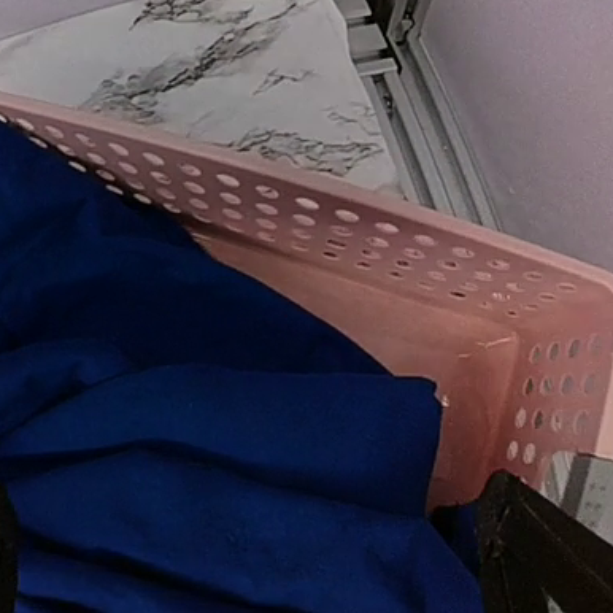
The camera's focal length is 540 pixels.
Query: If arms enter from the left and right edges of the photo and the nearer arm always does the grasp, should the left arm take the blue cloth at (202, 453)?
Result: yes
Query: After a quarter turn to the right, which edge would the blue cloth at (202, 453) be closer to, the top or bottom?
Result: top
